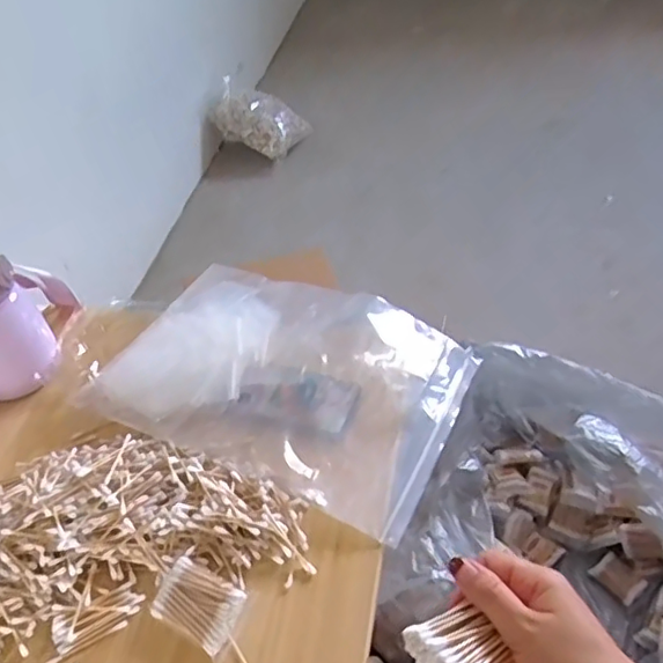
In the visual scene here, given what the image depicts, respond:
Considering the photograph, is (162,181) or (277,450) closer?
(277,450)

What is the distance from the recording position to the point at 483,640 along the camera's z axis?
38.7cm

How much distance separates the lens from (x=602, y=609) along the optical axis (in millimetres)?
1002

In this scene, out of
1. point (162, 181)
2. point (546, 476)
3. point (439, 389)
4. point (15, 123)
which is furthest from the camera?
point (162, 181)

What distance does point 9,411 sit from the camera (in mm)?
773

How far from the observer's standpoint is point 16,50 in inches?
71.57

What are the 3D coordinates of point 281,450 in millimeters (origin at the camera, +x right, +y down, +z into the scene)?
(-51, 123, 689)

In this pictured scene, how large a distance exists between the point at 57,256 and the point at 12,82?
0.49 m

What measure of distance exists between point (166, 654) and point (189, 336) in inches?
13.87

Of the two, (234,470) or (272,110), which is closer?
(234,470)

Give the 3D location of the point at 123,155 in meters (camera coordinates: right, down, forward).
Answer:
(-0.635, -0.537, 2.032)

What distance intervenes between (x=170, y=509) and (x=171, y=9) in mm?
1796

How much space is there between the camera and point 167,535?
2.036ft

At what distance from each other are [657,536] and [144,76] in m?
1.81

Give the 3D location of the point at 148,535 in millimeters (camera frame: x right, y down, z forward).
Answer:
(-169, 189, 621)

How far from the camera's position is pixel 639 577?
1051 mm

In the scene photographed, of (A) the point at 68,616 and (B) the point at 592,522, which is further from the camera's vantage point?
(B) the point at 592,522

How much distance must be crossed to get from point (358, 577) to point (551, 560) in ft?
2.06

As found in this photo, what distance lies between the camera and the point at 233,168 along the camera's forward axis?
219.7 cm

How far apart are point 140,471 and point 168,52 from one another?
1.72 metres

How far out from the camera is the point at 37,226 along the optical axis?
1.95 meters

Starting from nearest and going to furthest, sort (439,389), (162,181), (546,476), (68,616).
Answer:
(68,616) < (439,389) < (546,476) < (162,181)

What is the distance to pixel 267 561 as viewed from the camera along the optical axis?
611mm
